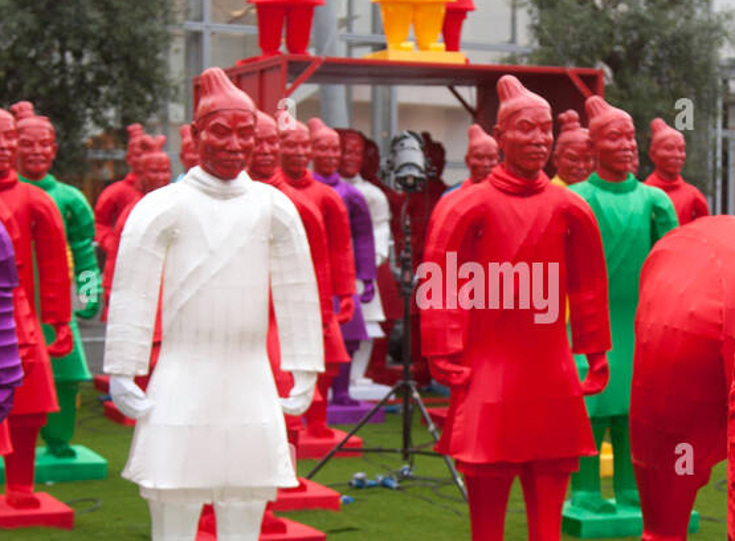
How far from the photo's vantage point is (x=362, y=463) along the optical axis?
409 inches

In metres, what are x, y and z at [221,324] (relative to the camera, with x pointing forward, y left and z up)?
(6.13, 0.52, -0.19)

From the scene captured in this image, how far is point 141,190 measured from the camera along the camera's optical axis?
10.8m

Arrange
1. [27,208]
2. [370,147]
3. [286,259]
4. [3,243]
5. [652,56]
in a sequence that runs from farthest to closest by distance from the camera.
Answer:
[652,56] → [370,147] → [27,208] → [286,259] → [3,243]

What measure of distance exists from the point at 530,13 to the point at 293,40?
7.24m

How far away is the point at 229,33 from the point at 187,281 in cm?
1304

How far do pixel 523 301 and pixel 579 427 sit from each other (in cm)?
56

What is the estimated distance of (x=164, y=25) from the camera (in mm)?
15125

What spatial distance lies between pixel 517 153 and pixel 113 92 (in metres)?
8.44

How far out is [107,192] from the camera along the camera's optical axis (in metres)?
11.0

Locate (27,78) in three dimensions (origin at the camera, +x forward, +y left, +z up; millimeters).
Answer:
(14245, 2759, 1550)

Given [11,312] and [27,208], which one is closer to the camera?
[11,312]

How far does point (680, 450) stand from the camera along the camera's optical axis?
4.34m

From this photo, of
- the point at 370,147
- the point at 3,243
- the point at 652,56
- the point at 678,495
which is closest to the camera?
the point at 678,495

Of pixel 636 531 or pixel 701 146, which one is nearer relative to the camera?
pixel 636 531

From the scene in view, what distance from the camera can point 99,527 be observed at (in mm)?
8344

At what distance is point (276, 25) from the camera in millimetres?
11280

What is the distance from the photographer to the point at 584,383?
6953 mm

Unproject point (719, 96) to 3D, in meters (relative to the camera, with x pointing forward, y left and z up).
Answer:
(18.87, -3.91, 1.93)

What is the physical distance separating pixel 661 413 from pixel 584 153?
12.9 feet

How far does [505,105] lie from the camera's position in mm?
6699

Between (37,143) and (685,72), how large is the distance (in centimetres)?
982

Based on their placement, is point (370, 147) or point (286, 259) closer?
point (286, 259)
